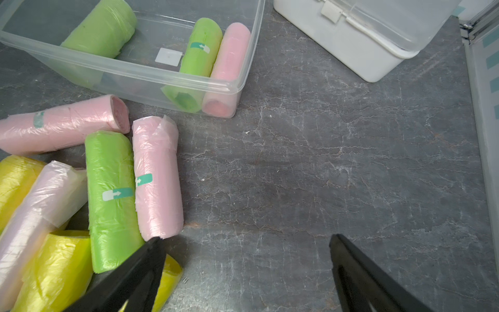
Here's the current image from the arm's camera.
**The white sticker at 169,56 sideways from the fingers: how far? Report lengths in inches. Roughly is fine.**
5 inches to the left.

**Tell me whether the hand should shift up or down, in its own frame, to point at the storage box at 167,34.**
Up.

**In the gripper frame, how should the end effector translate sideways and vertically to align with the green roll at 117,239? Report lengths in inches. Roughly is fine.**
5 inches to the left and 3 inches down.

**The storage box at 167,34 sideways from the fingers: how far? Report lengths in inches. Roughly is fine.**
6 inches to the left.

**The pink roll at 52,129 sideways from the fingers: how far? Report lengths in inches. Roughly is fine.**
10 inches to the left.

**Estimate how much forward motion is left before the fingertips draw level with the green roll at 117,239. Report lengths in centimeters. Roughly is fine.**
~6 centimeters.

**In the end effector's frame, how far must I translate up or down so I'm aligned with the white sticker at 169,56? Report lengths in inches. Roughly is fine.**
4 inches up.

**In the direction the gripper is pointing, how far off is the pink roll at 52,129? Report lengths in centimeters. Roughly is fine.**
~14 centimeters.

